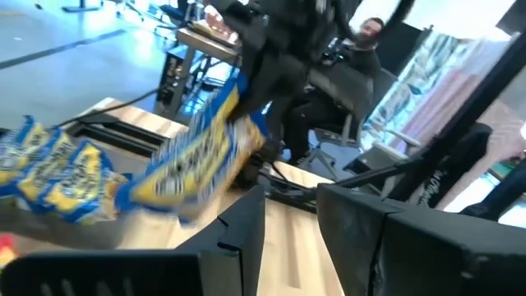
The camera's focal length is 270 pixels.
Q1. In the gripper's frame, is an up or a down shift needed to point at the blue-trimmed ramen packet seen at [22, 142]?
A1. down

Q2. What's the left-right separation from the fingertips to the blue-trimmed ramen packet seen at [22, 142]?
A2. 34.8 centimeters to the left

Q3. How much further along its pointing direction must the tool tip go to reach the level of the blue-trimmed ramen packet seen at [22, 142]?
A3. ~24.8 centimeters

